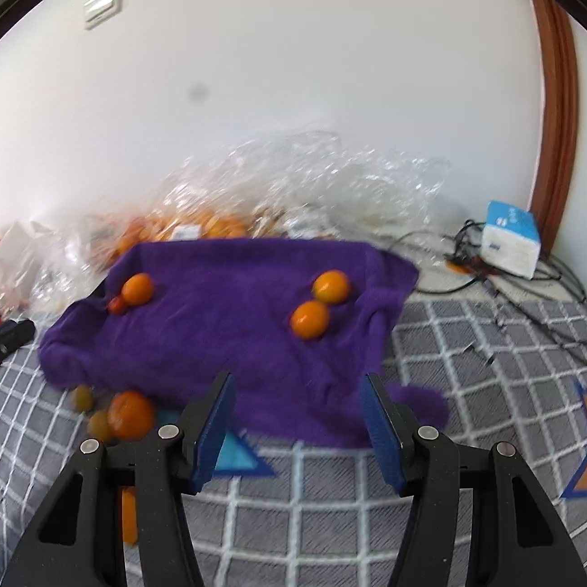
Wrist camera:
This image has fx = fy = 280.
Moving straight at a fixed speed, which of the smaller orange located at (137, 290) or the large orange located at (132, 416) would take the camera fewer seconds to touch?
The large orange.
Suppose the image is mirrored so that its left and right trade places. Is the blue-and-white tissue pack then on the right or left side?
Left.
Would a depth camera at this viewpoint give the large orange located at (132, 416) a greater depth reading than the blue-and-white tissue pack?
No.
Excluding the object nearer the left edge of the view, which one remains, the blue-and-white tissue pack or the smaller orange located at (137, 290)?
The blue-and-white tissue pack.
